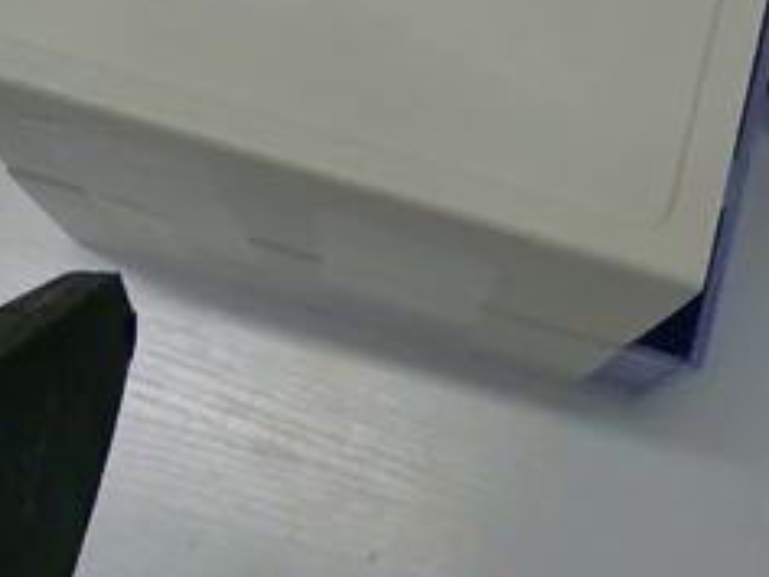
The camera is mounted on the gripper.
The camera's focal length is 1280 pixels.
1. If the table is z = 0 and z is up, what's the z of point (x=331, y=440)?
Its height is 0.000 m.
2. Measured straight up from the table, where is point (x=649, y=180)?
It's 0.161 m up.
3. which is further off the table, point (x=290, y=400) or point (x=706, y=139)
It's point (x=706, y=139).
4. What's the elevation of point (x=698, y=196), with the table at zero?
Its height is 0.162 m.
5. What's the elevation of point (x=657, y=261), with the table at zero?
Its height is 0.162 m.
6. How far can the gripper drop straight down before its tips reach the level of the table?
The tips are 0.263 m up.
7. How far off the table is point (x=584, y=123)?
Its height is 0.161 m.
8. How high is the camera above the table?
It's 0.410 m up.
